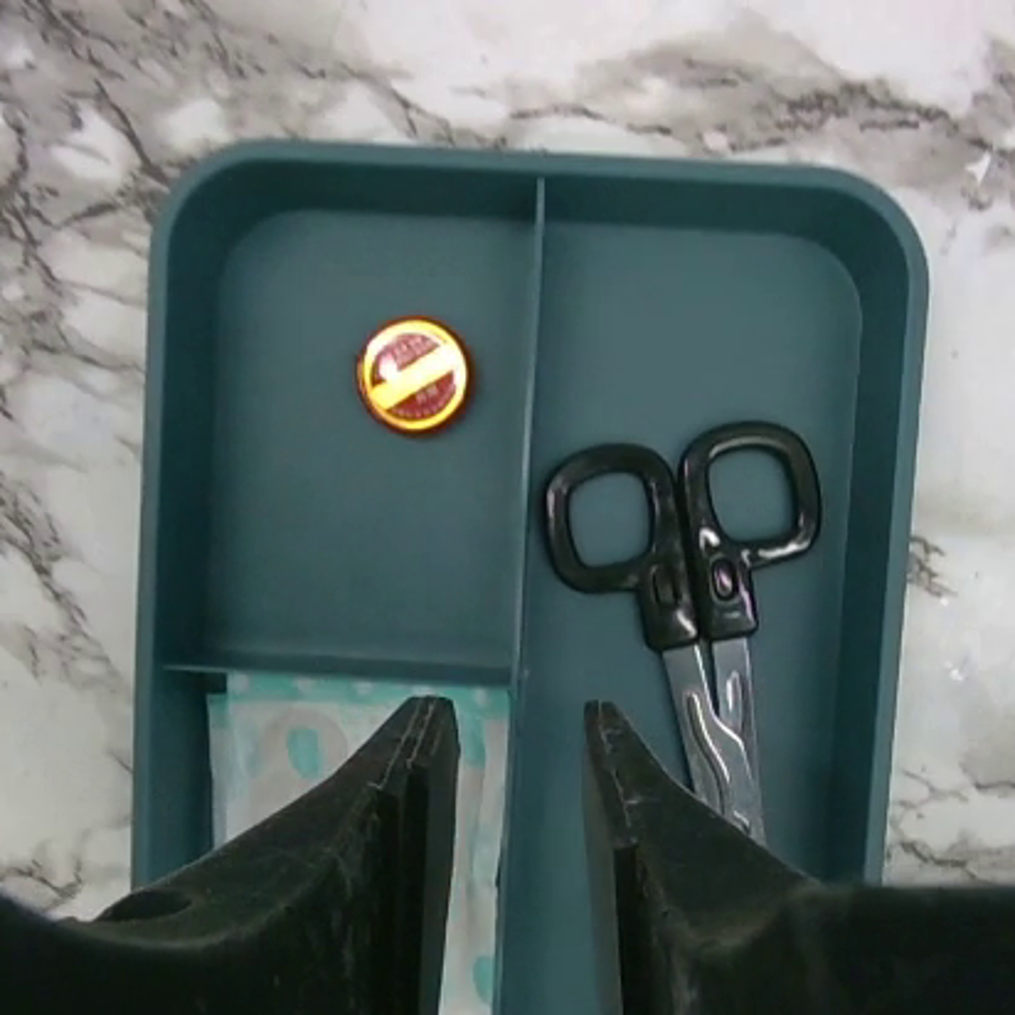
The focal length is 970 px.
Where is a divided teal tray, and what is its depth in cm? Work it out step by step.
Pixel: (646, 301)
Endpoints: (140, 650), (893, 687)
Apparent size = √((893 − 140)² + (687 − 650)²) = 754 px
Actual size ≈ 15.5 cm
Depth = focal length × actual size / apparent size = 970 × 15.5 / 754 = 19.9 cm
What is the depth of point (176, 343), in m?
0.200
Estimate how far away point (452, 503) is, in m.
0.223
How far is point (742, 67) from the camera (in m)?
0.217
